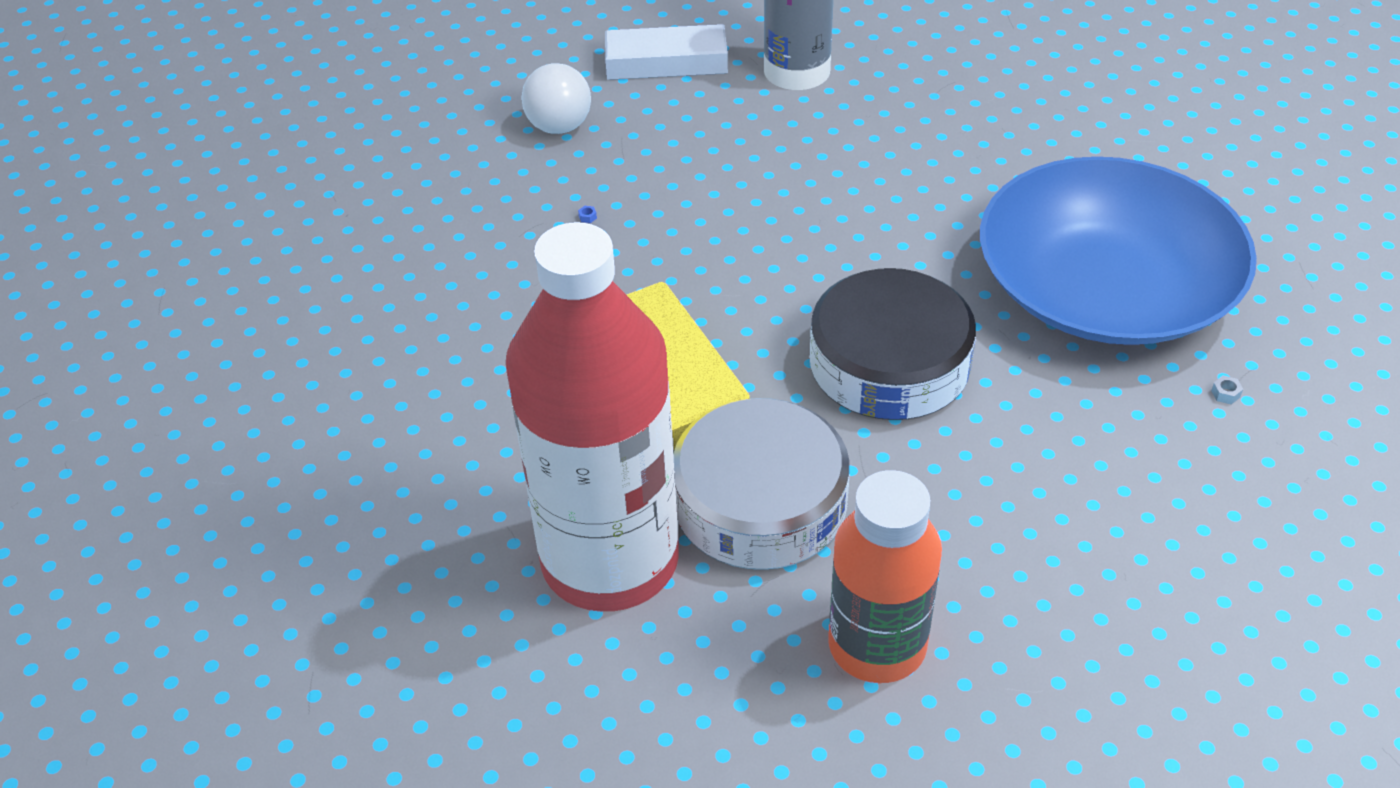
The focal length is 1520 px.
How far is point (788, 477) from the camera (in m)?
0.714
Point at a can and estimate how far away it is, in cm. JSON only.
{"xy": [892, 343], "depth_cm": 77.2}
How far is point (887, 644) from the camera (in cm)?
65.5
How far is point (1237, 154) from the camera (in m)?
0.921
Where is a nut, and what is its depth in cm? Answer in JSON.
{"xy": [1228, 385], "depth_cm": 79.0}
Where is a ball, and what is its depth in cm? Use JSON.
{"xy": [556, 98], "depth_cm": 92.0}
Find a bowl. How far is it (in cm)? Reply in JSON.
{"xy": [1117, 249], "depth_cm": 86.0}
